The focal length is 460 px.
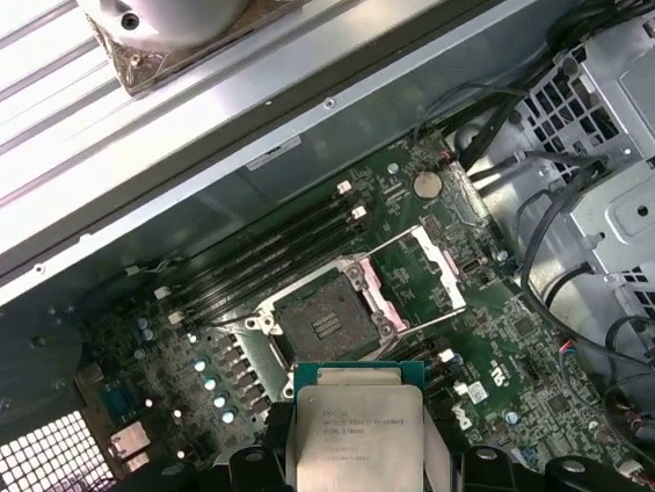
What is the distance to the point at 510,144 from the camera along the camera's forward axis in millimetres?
354

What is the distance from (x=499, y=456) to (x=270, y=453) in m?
0.056

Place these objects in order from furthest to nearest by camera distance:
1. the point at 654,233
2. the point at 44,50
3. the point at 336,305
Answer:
1. the point at 44,50
2. the point at 336,305
3. the point at 654,233

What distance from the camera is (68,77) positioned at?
0.377m

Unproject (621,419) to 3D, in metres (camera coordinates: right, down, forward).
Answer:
(0.205, 0.121, 0.314)

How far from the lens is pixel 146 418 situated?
31.2 centimetres

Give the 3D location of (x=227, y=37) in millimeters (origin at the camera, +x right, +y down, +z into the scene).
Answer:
(-79, -166, 366)

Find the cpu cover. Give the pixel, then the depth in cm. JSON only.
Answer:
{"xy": [422, 268], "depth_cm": 33.2}

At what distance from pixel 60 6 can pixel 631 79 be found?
1.406 ft

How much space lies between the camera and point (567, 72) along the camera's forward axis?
0.892ft

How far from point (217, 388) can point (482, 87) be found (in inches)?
10.98

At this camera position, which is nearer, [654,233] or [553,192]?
[654,233]

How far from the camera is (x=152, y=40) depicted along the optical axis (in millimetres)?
349

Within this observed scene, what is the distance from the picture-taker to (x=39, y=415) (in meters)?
0.262

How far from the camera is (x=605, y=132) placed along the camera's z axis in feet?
0.888

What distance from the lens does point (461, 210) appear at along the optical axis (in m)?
0.334

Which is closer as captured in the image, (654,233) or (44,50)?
(654,233)

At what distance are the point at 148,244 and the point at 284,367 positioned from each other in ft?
0.410
